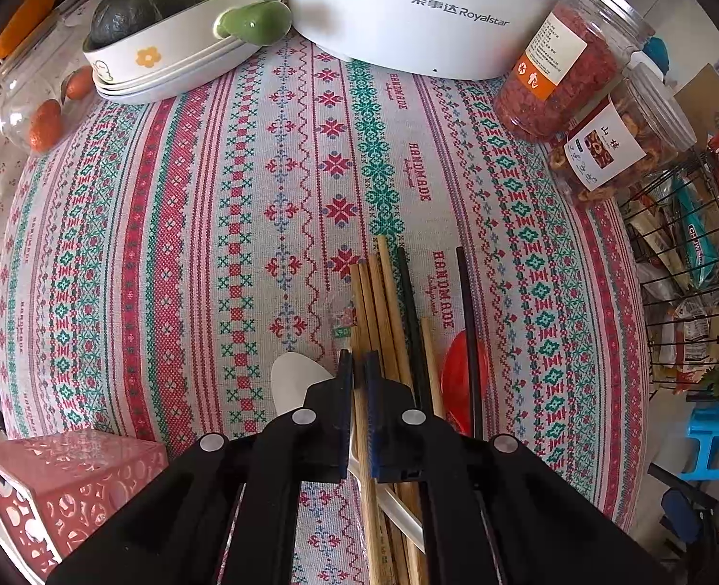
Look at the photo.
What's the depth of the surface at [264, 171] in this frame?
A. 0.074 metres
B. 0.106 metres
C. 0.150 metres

C

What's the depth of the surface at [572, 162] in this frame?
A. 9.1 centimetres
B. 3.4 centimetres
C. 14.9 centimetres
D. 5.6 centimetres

C

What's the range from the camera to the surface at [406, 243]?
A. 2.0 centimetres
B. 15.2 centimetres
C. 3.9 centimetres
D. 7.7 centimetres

B

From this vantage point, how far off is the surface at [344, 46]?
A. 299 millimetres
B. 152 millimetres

B

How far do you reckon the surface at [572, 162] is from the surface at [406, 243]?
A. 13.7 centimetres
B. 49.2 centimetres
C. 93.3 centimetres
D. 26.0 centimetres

A

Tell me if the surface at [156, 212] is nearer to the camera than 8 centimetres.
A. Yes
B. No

B

